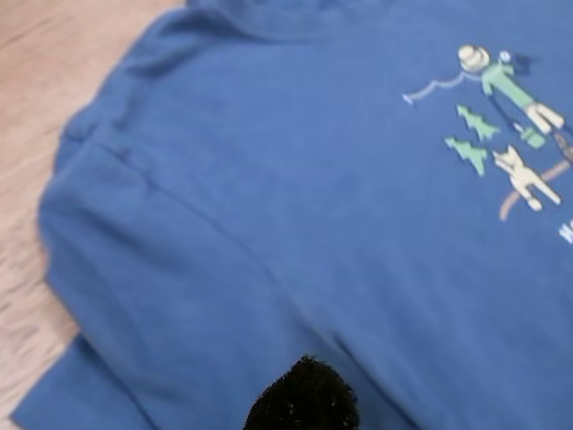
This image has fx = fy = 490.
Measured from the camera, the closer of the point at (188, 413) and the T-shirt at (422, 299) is the point at (188, 413).
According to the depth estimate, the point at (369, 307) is 10 inches from the camera.
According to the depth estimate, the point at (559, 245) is 12 inches from the camera.
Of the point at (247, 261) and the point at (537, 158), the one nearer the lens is the point at (247, 261).
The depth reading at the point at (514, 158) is 12 inches.
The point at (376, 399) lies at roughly 10 inches from the camera.
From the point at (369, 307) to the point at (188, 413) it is 4 inches.
